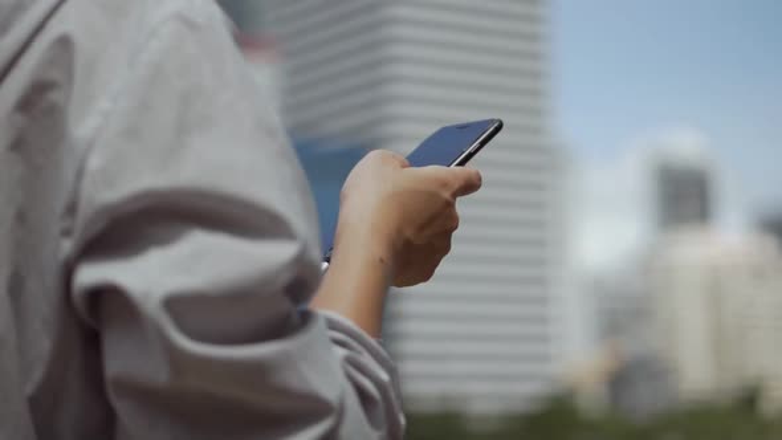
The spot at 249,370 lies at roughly 94.1 cm from the camera.
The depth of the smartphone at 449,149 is 123.1 cm.
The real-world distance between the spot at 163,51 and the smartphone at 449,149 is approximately 29.9 cm.
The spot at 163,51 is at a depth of 97.5 cm.
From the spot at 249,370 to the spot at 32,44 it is 20.6 cm.
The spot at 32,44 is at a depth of 100.3 cm.
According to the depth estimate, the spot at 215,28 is 99.6 cm from the camera.
